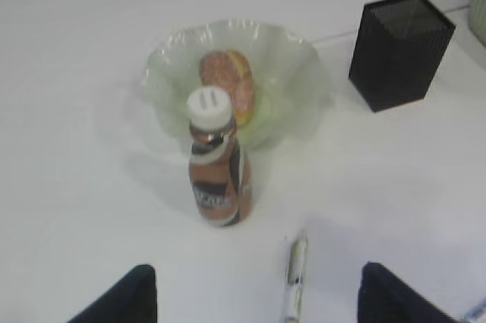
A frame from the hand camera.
fingertips → the white cap near x=208, y=103 (cm):
21
Image up/down needed from the gripper axis for the bread near x=225, y=70:
up
horizontal and vertical TCP correction for the pale green plate near x=293, y=85 (cm):
right 5, up 0
the white pen near x=298, y=252 vs the bottle near x=219, y=169 nearest fingers:
bottle
fingertips to the bread near x=225, y=70 along approach axis (cm):
38
the bread near x=225, y=70 horizontal side vs hand:
left
the pale green plate near x=293, y=85 offset from the jaw tips along pointing direction (cm):
43
